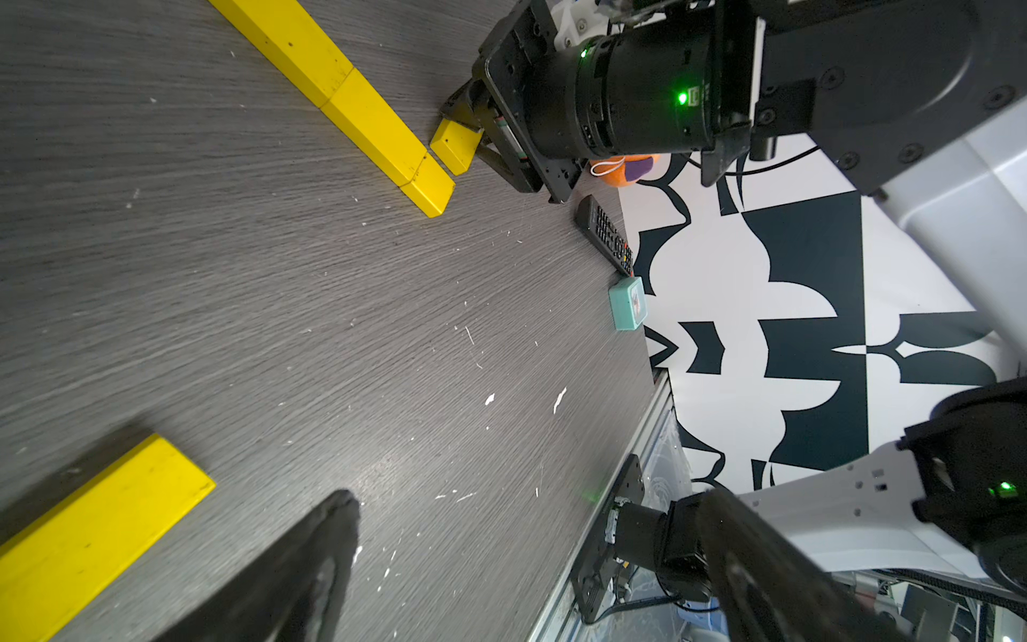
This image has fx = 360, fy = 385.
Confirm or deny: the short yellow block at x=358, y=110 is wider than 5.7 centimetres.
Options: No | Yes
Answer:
No
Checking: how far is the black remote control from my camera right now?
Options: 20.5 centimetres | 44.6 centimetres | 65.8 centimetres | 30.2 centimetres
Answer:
44.6 centimetres
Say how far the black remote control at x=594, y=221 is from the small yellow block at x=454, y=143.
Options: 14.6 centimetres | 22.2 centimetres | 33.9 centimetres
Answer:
22.2 centimetres
